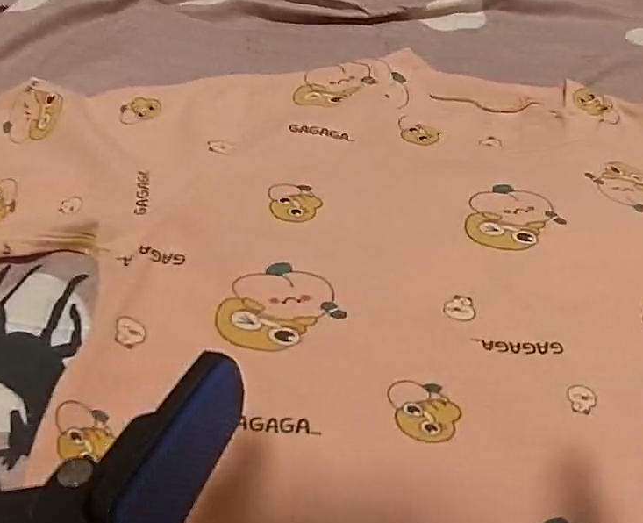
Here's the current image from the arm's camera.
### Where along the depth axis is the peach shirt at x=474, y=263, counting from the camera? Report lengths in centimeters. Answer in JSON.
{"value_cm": 21.8}

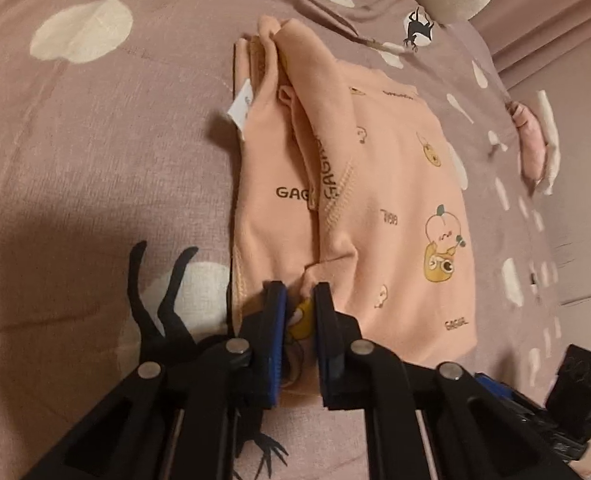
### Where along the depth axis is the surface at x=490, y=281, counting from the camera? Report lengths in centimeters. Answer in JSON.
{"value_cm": 26.0}

